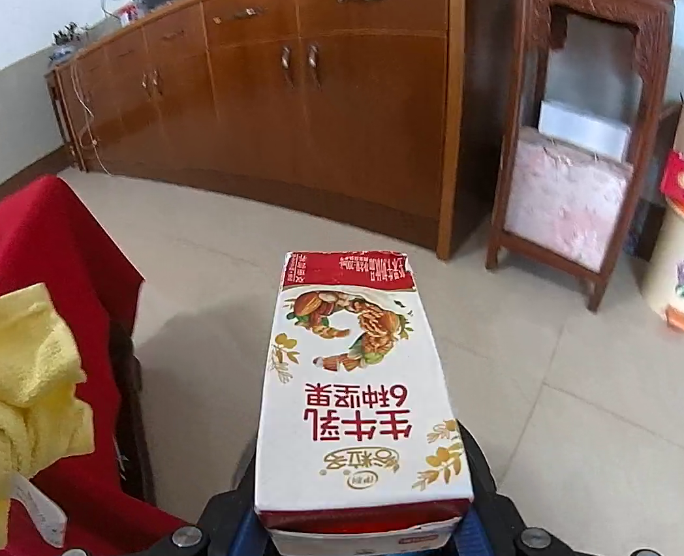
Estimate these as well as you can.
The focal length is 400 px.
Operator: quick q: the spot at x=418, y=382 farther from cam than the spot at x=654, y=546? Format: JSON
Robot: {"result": false}
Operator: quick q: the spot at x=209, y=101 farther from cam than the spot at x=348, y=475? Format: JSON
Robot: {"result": true}
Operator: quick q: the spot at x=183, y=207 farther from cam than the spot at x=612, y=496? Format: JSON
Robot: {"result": true}
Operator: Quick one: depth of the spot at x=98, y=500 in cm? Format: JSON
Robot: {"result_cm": 24.4}
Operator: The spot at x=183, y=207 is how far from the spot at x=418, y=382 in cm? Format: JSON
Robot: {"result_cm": 150.9}
